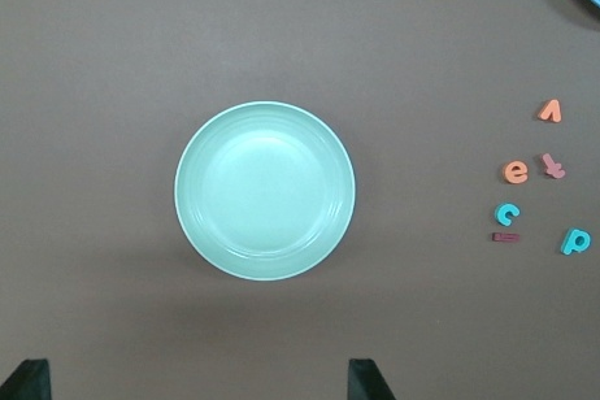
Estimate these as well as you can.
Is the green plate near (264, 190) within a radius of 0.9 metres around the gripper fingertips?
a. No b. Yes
b
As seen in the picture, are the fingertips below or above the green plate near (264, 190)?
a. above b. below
b
